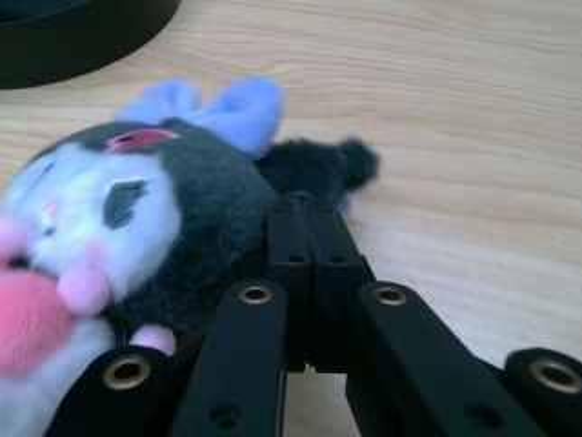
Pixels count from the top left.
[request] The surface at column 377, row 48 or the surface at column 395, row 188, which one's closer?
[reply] surface at column 395, row 188
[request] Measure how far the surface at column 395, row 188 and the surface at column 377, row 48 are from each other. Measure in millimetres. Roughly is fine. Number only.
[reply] 88
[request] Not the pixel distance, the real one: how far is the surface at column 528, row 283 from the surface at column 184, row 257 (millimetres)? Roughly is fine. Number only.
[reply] 108
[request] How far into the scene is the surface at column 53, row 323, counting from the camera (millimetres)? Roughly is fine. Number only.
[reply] 72
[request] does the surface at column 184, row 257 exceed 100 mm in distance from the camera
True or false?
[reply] false
